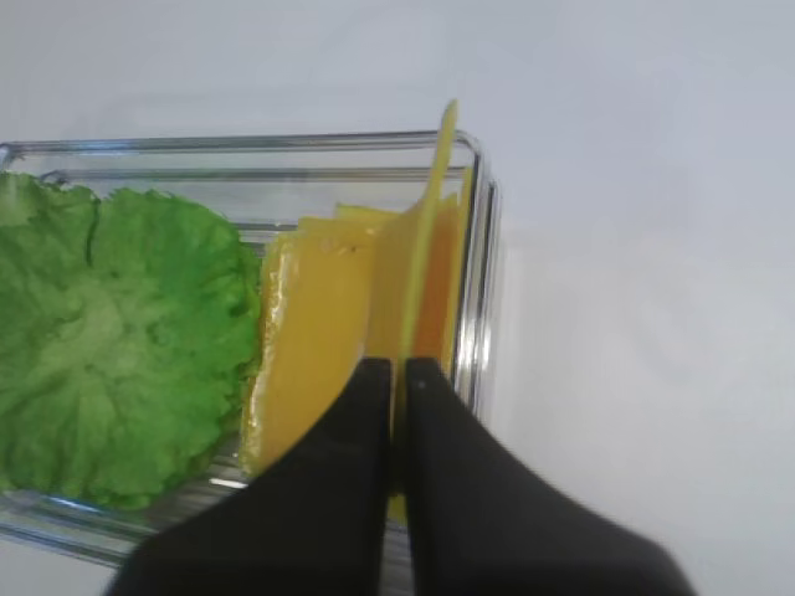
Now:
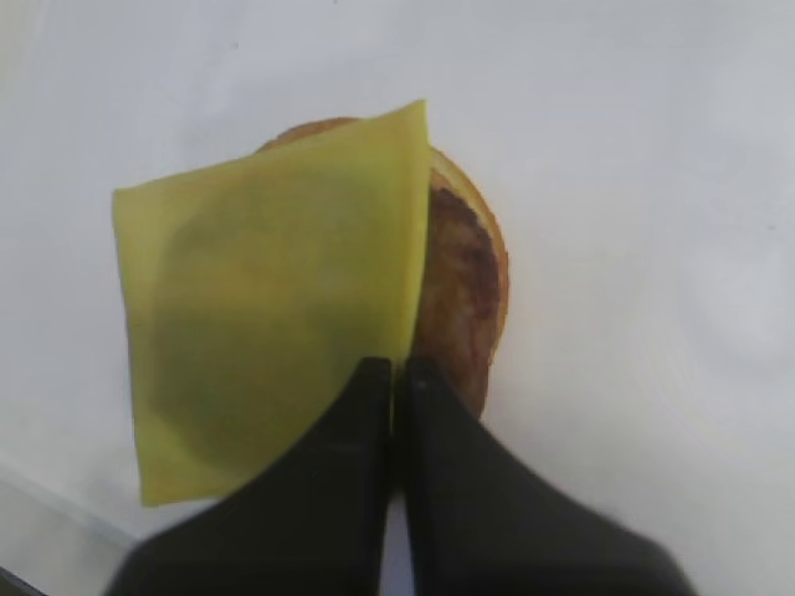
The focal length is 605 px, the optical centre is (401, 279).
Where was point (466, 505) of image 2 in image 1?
on the gripper
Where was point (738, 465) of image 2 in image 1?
out of view
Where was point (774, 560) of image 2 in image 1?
out of view
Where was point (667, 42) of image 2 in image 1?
out of view
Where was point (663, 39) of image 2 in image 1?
out of view
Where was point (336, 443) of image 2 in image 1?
on the gripper
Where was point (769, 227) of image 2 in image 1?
out of view
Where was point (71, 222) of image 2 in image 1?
out of view
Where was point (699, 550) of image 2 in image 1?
out of view
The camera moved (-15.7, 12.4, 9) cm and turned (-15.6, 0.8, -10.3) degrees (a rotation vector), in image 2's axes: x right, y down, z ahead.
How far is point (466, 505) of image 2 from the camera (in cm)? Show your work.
Same point in image 1: it moves with the camera, so can't triangulate
Depth by eye ≈ 6.6 cm
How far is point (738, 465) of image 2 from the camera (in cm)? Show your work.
Same point in image 1: out of view, so can't triangulate
Depth by eye ≈ 15.6 cm
